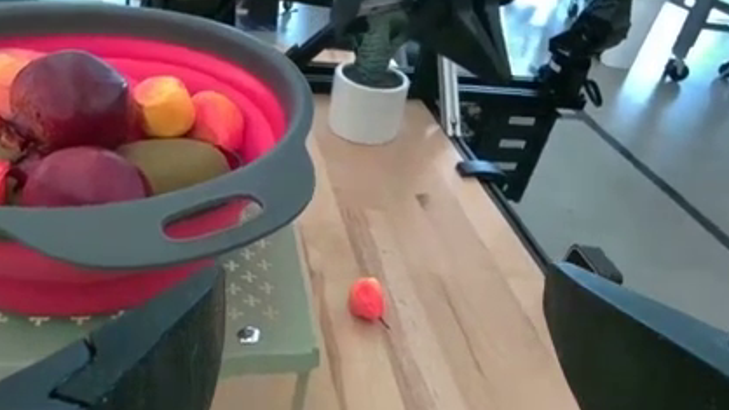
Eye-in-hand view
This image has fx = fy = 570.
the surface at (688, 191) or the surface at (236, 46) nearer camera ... surface at (236, 46)
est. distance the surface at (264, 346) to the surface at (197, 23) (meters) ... 0.18
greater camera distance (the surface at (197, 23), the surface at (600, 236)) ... surface at (600, 236)
